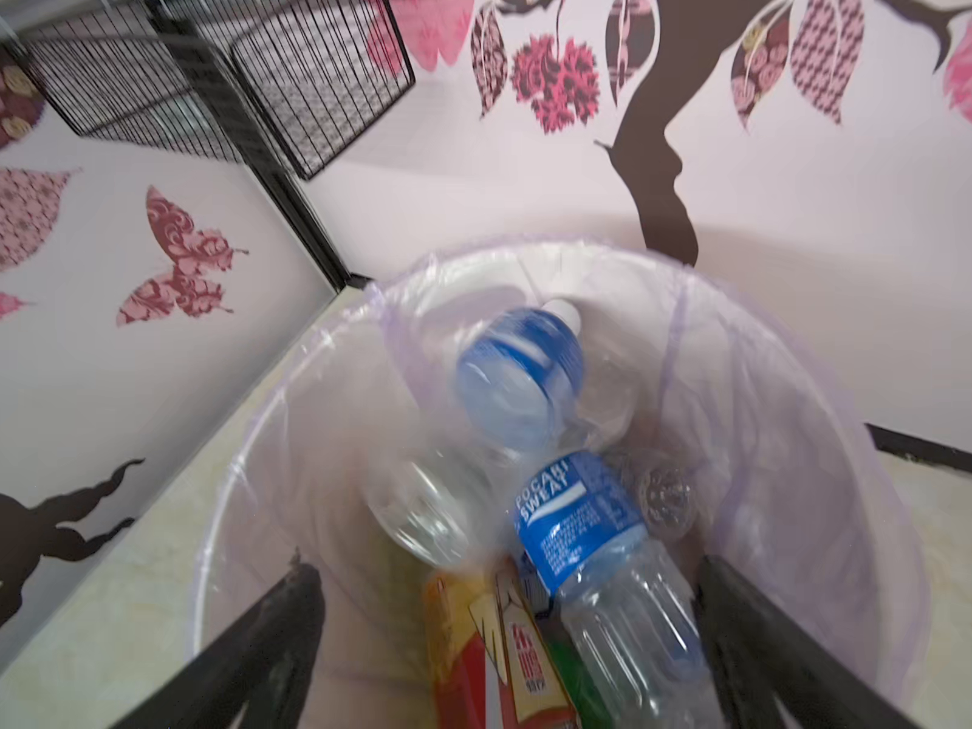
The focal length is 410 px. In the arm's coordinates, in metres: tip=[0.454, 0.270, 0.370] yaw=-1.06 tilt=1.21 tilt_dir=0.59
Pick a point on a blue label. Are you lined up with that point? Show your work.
Blue label: pixel (574, 507)
Going straight down, the gripper lands at: (559, 660)
Offset right in the picture ≈ 0.016 m
Offset up in the picture ≈ 0.055 m
Picture right, in the arm's axes = (cos(yaw), sin(yaw)) = (cos(-1.06), sin(-1.06)) = (0.489, -0.872)
Picture up, in the arm's axes = (-sin(yaw), cos(yaw)) = (0.872, 0.489)
Move = offset right × picture right + offset up × picture up = 0.016 × (0.489, -0.872) + 0.055 × (0.872, 0.489) = (0.056, 0.013) m
Goal = tip + move = (0.454, 0.270) + (0.056, 0.013) = (0.510, 0.283) m
Distance to move = √(0.056² + 0.013²) = 0.057 m
Lined up (within 0.02 m)? 0.057 ≥ 0.02, so no
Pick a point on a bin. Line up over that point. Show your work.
Bin: pixel (805, 517)
Going straight down, the gripper lands at: (559, 660)
Offset right in the picture ≈ 0.107 m
Offset up in the picture ≈ 0.034 m
Picture right, in the arm's axes = (cos(yaw), sin(yaw)) = (cos(-1.06), sin(-1.06)) = (0.489, -0.872)
Picture up, in the arm's axes = (-sin(yaw), cos(yaw)) = (0.872, 0.489)
Move = offset right × picture right + offset up × picture up = 0.107 × (0.489, -0.872) + 0.034 × (0.872, 0.489) = (0.082, -0.077) m
Goal = tip + move = (0.454, 0.270) + (0.082, -0.077) = (0.536, 0.193) m
Distance to move = √(0.082² + (-0.077)²) = 0.112 m
Lined up before moving (within 0.02 m)? 0.112 ≥ 0.02, so no
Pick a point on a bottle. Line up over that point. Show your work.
Bottle: pixel (615, 581)
Going straight down, the gripper lands at: (559, 660)
Offset right in the picture ≈ 0.031 m
Offset up in the picture ≈ 0.024 m
Picture right, in the arm's axes = (cos(yaw), sin(yaw)) = (cos(-1.06), sin(-1.06)) = (0.489, -0.872)
Picture up, in the arm's axes = (-sin(yaw), cos(yaw)) = (0.872, 0.489)
Move = offset right × picture right + offset up × picture up = 0.031 × (0.489, -0.872) + 0.024 × (0.872, 0.489) = (0.036, -0.015) m
Goal = tip + move = (0.454, 0.270) + (0.036, -0.015) = (0.490, 0.255) m
Distance to move = √(0.036² + (-0.015)²) = 0.039 m
Lined up before moving (within 0.02 m)? 0.039 ≥ 0.02, so no
